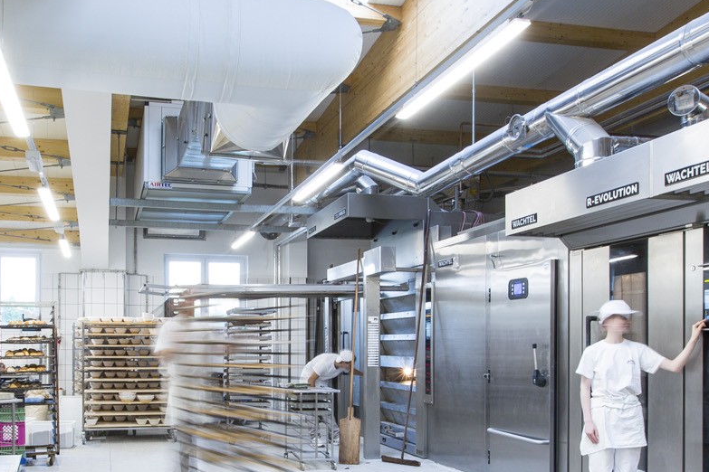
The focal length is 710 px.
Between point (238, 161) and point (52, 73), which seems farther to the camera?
point (238, 161)

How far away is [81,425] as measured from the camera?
9.25 m

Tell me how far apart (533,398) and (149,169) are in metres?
4.87

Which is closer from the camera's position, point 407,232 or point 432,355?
point 432,355

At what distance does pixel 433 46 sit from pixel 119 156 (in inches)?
245

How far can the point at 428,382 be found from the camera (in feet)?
25.8

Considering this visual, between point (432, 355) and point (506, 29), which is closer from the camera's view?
point (506, 29)

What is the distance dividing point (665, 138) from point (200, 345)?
3.17 m

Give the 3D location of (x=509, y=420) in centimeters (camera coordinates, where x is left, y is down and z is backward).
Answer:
(-136, 167, -634)

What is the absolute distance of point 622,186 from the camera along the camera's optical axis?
4.59m

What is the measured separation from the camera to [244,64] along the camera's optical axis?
4.22 meters

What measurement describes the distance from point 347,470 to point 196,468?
7.17 ft

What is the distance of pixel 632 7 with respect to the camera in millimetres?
6137

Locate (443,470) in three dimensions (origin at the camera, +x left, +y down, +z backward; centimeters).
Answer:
(-90, 244, -717)

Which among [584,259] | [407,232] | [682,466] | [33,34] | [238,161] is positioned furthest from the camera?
[407,232]

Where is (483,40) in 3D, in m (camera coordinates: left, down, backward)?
(-0.73, -1.12, -4.61)

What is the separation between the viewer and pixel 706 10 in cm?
630

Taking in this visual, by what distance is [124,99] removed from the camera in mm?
7304

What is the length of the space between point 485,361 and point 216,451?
2.97 meters

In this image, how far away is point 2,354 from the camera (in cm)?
867

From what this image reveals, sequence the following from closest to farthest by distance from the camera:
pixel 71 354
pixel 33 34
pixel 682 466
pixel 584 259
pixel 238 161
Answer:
pixel 33 34
pixel 682 466
pixel 584 259
pixel 238 161
pixel 71 354

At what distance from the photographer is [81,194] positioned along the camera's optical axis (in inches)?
323

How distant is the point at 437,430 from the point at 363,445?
86 cm
